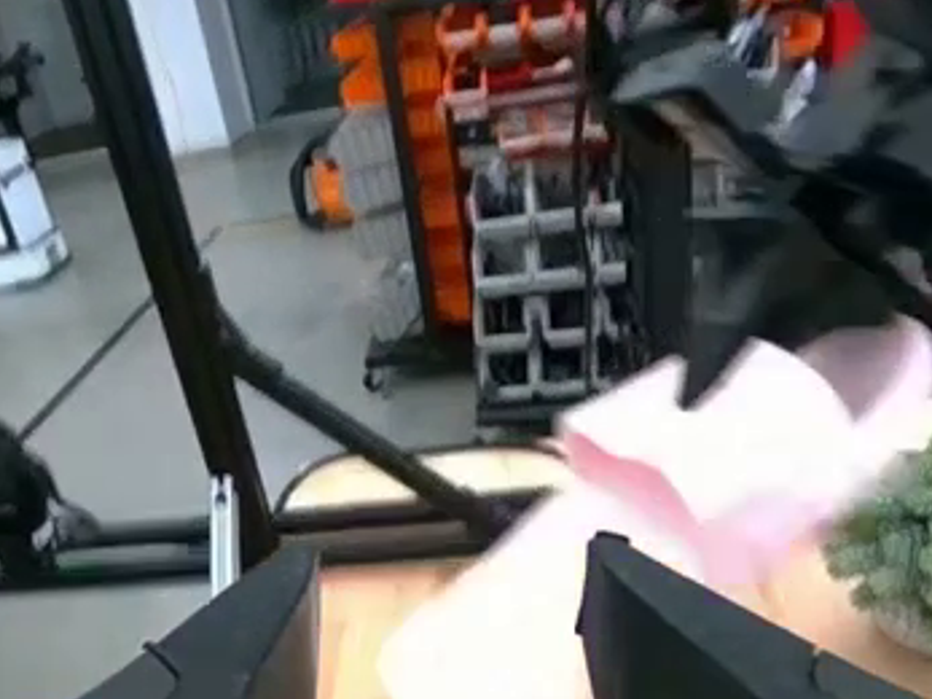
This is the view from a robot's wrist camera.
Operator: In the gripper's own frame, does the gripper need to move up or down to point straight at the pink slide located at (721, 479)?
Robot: It's down.
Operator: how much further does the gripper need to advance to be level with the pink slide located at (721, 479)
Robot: Still 18.9 centimetres.
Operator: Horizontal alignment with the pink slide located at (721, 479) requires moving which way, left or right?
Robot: Looks like right.
